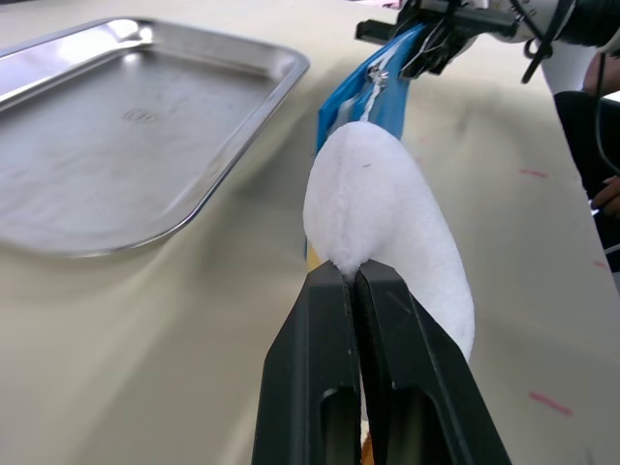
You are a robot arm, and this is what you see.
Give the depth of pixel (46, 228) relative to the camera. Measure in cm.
19.1 cm
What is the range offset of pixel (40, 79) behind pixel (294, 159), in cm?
4.3 cm
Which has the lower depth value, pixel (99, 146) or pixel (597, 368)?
Pixel (597, 368)
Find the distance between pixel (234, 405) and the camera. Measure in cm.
13.4 cm
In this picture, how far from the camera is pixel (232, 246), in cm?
19.2 cm
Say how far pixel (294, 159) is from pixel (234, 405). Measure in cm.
16.7 cm
